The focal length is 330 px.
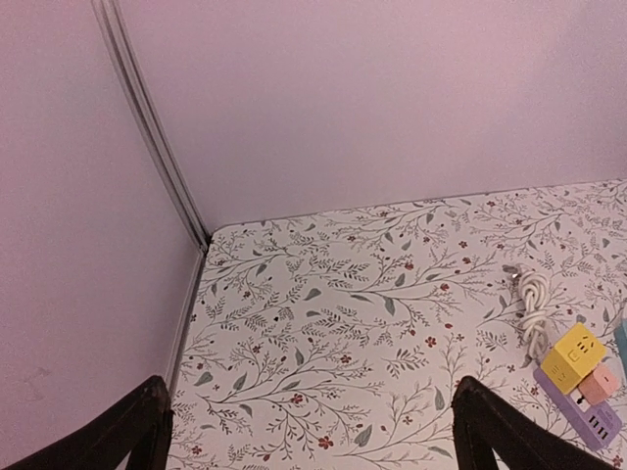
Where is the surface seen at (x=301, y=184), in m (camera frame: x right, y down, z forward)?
(-0.018, -0.090, 0.662)

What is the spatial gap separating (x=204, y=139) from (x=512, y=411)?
0.62 m

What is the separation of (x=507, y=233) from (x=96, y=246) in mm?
704

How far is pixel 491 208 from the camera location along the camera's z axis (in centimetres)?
63.0

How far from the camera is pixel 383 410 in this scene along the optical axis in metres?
0.39

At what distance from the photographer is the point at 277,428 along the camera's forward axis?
0.39 meters

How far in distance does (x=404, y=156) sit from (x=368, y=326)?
32.7 cm

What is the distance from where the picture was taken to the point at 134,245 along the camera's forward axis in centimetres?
49.6

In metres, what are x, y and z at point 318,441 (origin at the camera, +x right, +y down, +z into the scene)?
(0.011, 0.274, 0.373)

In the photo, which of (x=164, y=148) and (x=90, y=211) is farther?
(x=164, y=148)

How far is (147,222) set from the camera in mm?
543

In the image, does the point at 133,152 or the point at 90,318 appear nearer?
the point at 90,318

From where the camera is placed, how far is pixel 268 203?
69.3 centimetres

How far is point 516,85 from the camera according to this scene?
1.635 ft

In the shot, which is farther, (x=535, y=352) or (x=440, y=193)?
(x=440, y=193)

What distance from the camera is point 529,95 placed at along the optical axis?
0.51 m

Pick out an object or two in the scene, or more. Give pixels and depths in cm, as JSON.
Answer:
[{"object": "yellow cube", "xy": [575, 354], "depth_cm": 29.5}]

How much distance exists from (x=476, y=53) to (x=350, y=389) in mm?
570
